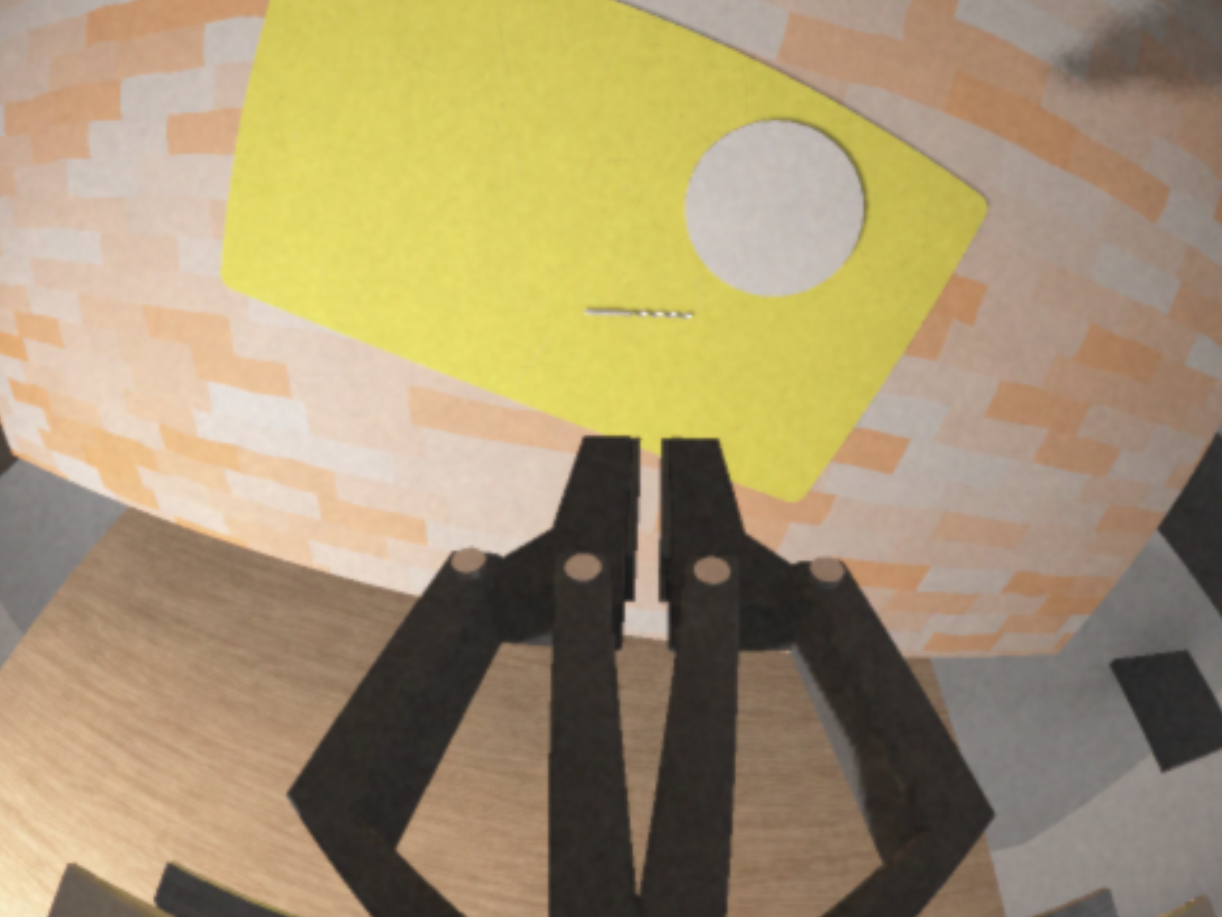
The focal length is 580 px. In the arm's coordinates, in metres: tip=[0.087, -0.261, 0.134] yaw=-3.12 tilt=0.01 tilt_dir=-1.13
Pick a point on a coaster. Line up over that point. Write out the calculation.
Coaster: pixel (774, 208)
Spot straight below the gripper: (658, 214)
Offset right in the image ≈ 0.059 m
Offset up in the image ≈ 0.008 m
Image right, in the arm's axes = (cos(yaw), sin(yaw)) = (cos(-3.12), sin(-3.12)) = (-1.000, -0.022)
Image up, in the arm's axes = (-sin(yaw), cos(yaw)) = (0.022, -1.000)
Move = offset right × image right + offset up × image up = 0.059 × (-1.000, -0.022) + 0.008 × (0.022, -1.000) = (-0.059, -0.009) m
Goal = tip + move = (0.087, -0.261) + (-0.059, -0.009) = (0.028, -0.270) m
Length of the move = √((-0.059)² + (-0.009)²) = 0.060 m
Lined up already (within 0.02 m)? 0.060 ≥ 0.02, so no
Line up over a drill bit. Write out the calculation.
Drill bit: pixel (639, 313)
Spot straight below the gripper: (658, 214)
Offset right in the image ≈ -0.009 m
Offset up in the image ≈ -0.055 m
Image right, in the arm's axes = (cos(yaw), sin(yaw)) = (cos(-3.12), sin(-3.12)) = (-1.000, -0.022)
Image up, in the arm's axes = (-sin(yaw), cos(yaw)) = (0.022, -1.000)
Move = offset right × image right + offset up × image up = -0.009 × (-1.000, -0.022) + (-0.055) × (0.022, -1.000) = (0.008, 0.055) m
Goal = tip + move = (0.087, -0.261) + (0.008, 0.055) = (0.095, -0.206) m
Length of the move = √(0.008² + 0.055²) = 0.056 m
Lined up already (within 0.02 m)? 0.056 ≥ 0.02, so no
